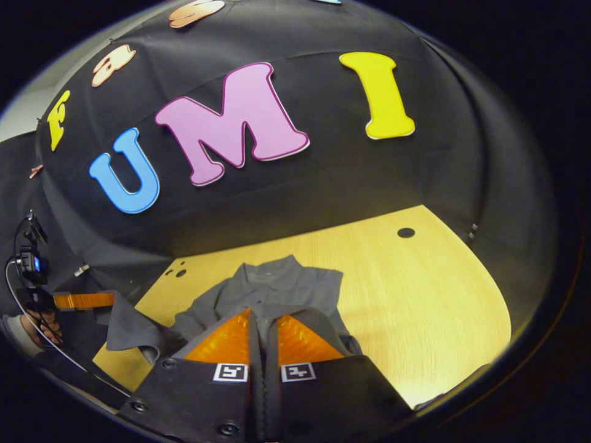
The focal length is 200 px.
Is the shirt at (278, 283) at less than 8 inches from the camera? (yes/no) No
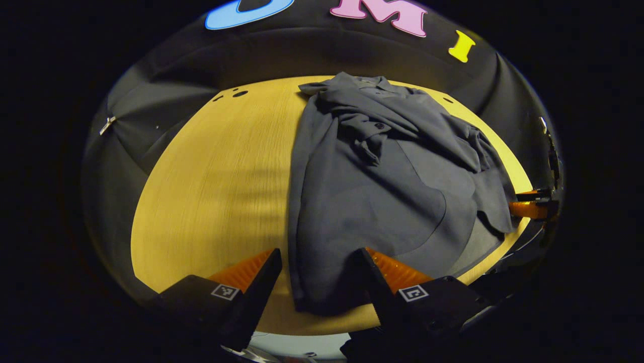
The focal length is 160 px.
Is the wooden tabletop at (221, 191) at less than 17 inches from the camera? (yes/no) Yes
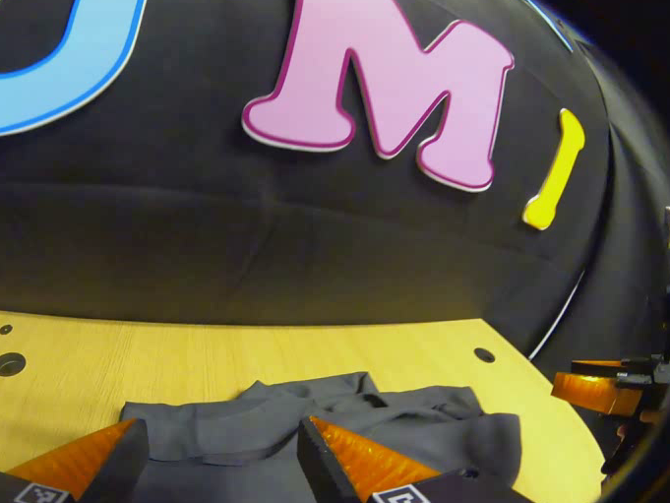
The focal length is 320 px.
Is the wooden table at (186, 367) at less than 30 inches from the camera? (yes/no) Yes
